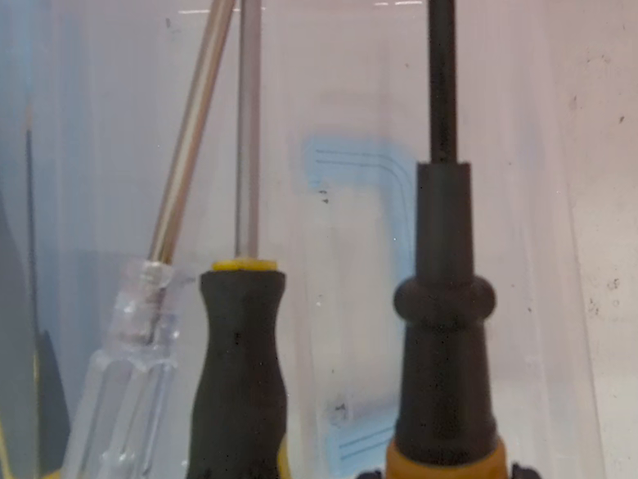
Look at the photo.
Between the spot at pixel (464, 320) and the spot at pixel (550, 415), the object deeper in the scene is the spot at pixel (550, 415).
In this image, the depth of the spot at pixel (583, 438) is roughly 23.9 centimetres.
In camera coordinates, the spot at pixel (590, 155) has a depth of 24.4 centimetres.
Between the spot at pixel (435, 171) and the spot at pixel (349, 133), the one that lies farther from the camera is the spot at pixel (349, 133).
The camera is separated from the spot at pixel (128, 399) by 13.2 centimetres.
